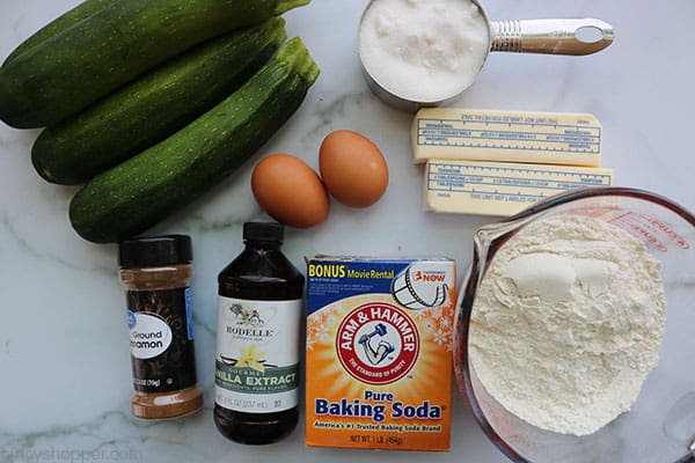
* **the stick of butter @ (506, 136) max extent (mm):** 123
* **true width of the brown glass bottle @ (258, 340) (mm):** 51
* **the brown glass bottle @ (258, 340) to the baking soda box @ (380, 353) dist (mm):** 77
